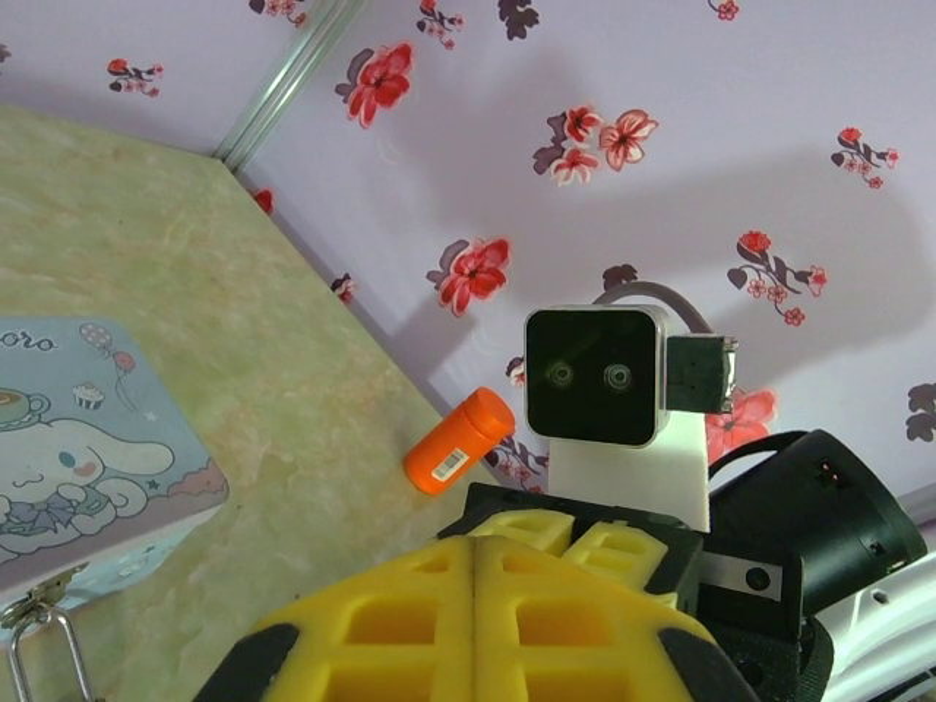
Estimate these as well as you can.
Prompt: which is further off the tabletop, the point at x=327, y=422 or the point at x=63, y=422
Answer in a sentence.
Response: The one that's higher is the point at x=63, y=422.

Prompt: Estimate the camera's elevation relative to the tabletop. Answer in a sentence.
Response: The camera is 11.9 in above the tabletop.

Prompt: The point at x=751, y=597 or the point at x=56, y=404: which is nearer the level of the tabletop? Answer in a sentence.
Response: Of the point at x=751, y=597 and the point at x=56, y=404, the point at x=56, y=404 is lower.

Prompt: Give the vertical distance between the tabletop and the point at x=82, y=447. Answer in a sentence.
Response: Measured up from the tabletop, the point at x=82, y=447 is at 2.9 in.

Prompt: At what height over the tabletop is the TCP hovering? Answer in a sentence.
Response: The tool tip's height over the tabletop is 9.9 in.

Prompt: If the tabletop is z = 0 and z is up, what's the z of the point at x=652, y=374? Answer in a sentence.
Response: The point at x=652, y=374 is 11.0 in above the tabletop.

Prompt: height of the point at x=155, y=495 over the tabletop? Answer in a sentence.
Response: Measured up from the tabletop, the point at x=155, y=495 is at 2.9 in.

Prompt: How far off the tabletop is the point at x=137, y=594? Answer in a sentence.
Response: Measured up from the tabletop, the point at x=137, y=594 is at 0.0 in.

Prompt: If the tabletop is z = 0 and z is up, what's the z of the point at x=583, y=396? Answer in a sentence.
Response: The point at x=583, y=396 is 10.2 in above the tabletop.

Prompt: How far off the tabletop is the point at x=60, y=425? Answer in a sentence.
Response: The point at x=60, y=425 is 2.9 in above the tabletop.

